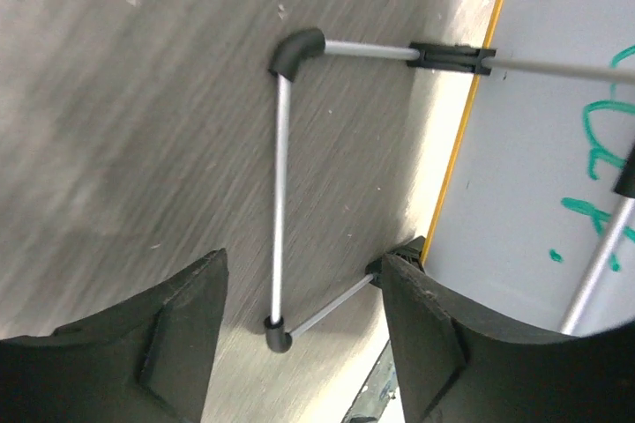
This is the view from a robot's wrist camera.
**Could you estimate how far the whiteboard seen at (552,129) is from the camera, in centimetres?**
19.2 centimetres

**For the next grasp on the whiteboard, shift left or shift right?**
right

